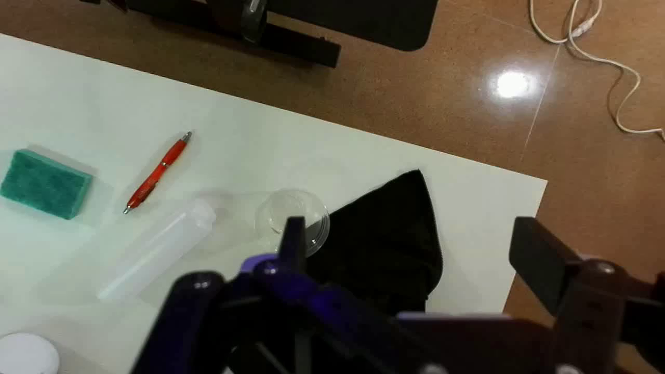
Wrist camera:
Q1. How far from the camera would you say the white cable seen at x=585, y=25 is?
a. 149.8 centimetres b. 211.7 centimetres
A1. a

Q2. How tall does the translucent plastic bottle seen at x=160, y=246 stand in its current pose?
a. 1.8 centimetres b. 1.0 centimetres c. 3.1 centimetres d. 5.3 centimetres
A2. c

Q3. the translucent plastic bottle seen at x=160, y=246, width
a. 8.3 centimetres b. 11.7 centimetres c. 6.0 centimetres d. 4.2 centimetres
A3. c

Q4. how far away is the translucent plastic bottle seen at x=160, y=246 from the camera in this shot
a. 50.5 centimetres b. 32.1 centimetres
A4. a

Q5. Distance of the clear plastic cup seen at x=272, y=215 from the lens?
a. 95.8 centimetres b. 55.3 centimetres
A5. b

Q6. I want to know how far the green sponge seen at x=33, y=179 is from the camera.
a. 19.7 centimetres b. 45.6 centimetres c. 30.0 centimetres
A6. b

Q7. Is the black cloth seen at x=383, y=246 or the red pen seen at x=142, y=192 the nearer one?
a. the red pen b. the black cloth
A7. a

